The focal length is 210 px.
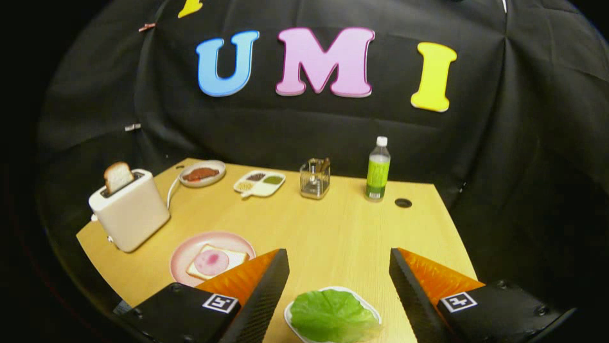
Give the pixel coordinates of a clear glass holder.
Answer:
(315, 177)

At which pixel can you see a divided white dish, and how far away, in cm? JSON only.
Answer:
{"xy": [260, 183], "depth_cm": 71.7}

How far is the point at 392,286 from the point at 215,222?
46.9cm

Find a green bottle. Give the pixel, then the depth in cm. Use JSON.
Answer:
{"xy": [377, 170], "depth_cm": 54.9}

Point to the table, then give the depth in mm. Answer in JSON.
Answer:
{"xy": [325, 235], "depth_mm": 474}

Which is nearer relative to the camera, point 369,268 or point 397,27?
point 369,268

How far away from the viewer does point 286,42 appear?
64.4 cm

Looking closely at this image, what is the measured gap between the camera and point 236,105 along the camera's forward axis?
82.2 centimetres

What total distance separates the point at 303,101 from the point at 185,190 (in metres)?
0.584

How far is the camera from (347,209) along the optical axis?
567mm

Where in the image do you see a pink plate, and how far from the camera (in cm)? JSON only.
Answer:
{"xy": [183, 251], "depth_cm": 38.4}

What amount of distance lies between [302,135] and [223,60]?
522 millimetres

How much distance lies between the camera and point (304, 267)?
1.272 feet

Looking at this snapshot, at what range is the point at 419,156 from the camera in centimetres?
73.2

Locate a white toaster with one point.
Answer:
(131, 210)

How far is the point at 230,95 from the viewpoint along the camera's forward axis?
0.806 m

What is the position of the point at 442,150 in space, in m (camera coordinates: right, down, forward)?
(0.541, -0.096, 0.698)

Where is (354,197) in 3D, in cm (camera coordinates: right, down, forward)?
(15.1, 9.0, 62.1)

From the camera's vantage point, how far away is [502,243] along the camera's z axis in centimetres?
50.9

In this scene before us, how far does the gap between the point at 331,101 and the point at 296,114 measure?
0.469ft

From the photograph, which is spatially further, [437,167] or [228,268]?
[437,167]

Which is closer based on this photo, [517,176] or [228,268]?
[228,268]

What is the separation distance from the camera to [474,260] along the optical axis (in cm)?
64.4
